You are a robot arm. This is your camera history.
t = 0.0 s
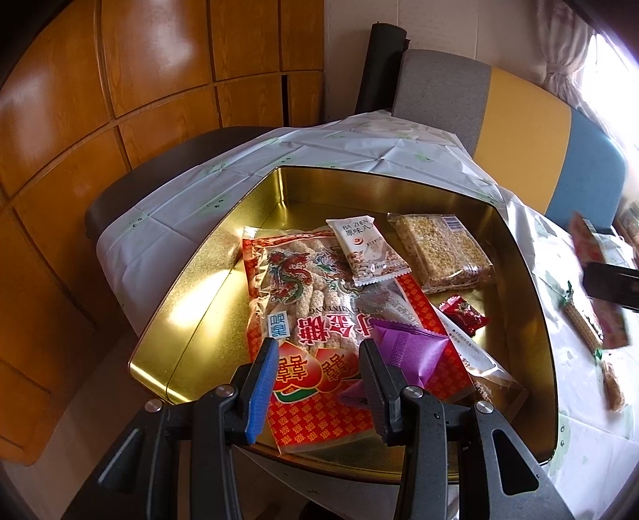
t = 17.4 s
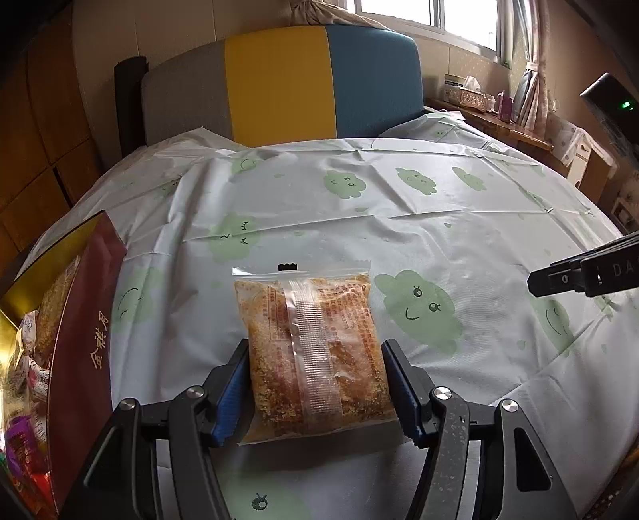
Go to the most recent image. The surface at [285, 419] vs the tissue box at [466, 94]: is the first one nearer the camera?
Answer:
Yes
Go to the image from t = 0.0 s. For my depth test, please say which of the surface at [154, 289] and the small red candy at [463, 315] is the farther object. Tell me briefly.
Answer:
The more distant is the surface at [154, 289].
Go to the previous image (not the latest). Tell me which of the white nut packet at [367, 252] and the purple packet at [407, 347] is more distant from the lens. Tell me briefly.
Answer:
That would be the white nut packet.
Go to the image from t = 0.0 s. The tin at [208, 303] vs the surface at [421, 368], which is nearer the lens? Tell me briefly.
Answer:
The surface at [421, 368] is closer.
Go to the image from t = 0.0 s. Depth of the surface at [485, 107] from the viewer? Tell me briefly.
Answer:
The camera is 0.591 meters from the surface at [485, 107].
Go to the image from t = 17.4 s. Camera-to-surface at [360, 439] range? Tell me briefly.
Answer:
0.092 meters, roughly.
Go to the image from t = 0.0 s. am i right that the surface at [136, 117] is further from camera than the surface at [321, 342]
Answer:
Yes
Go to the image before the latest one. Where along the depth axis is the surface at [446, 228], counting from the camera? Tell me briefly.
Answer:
Around 0.233 meters.
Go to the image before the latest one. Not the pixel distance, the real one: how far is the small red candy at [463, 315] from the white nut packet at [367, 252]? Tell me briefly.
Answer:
Around 0.099 meters, point to point.
